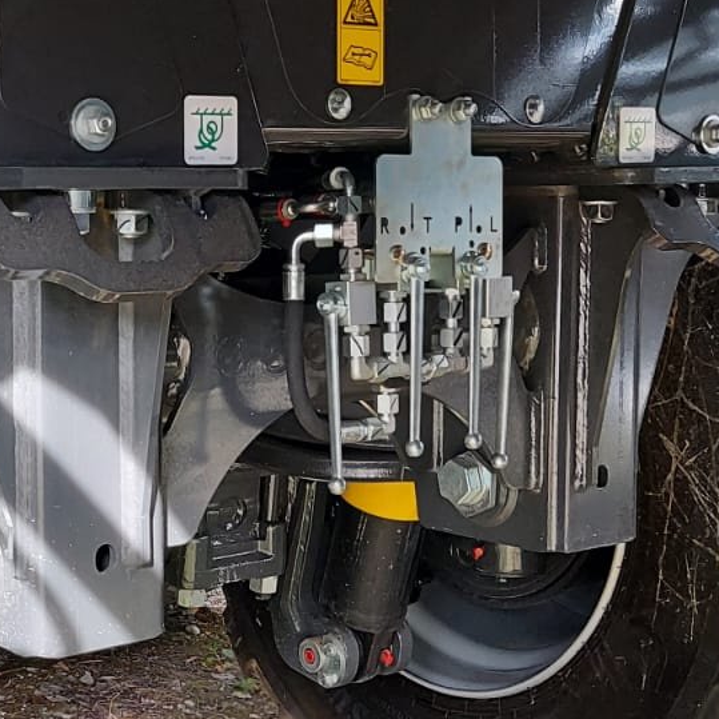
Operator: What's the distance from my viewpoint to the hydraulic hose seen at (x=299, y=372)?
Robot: 241 centimetres
